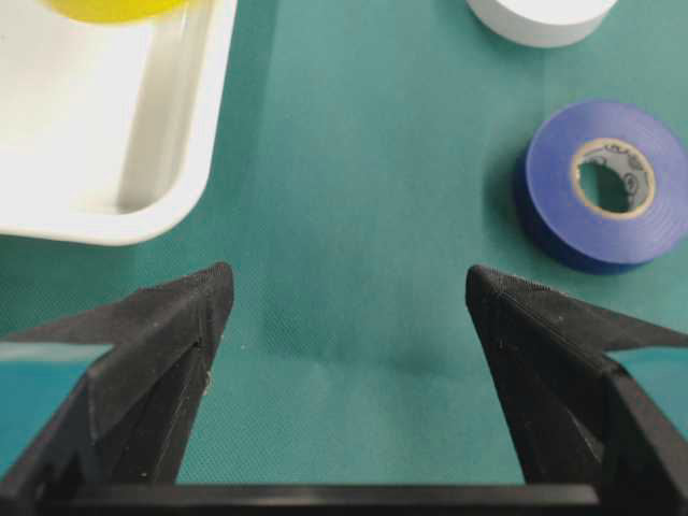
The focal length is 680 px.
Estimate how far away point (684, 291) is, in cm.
28.9
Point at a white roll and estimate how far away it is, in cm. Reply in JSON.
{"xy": [545, 24], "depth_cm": 30.4}
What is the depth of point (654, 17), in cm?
33.3
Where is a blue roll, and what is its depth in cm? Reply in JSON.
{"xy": [615, 134], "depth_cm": 28.9}
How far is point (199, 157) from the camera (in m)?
0.246
